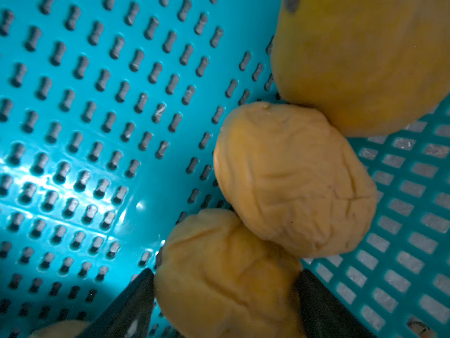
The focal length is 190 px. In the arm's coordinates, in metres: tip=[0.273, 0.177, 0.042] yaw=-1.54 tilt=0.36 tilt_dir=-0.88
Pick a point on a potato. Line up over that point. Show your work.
Potato: pixel (225, 295)
Where the gripper would land: (230, 277)
Gap right in the image ~ -0.007 m
Gap up in the image ~ 0.007 m (as if seen from straight overhead; perspective puts the point's pixel below the landing spot)
Image right, in the arm's axes = (cos(yaw), sin(yaw)) = (cos(-1.54), sin(-1.54)) = (0.031, -1.000)
Image up, in the arm's axes = (-sin(yaw), cos(yaw)) = (1.000, 0.031)
Move = gap right * image right + gap up * image up = -0.007 * (0.031, -1.000) + 0.007 * (1.000, 0.031) = (0.007, 0.007) m
Target = tip + move = (0.273, 0.177) + (0.007, 0.007) = (0.280, 0.184) m
Length of the move = sqrt(0.007**2 + 0.007**2) = 0.010 m
Lined up to begin with (within 0.02 m)? 0.010 < 0.02, so yes
